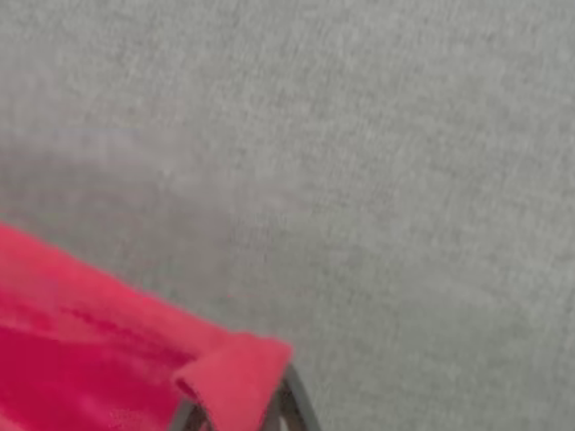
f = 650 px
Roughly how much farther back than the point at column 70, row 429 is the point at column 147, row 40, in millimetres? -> I'd say 52 millimetres.
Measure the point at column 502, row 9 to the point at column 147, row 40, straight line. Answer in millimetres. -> It comes to 118 millimetres.
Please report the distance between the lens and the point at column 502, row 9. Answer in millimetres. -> That's 228 millimetres.
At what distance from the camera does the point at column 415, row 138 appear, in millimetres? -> 210 millimetres, roughly.
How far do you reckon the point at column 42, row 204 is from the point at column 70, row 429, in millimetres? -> I get 71 millimetres.
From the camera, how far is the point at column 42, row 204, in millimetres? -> Around 197 millimetres.
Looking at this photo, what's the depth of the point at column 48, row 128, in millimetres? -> 205 millimetres, roughly.
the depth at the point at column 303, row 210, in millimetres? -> It's about 201 millimetres away.
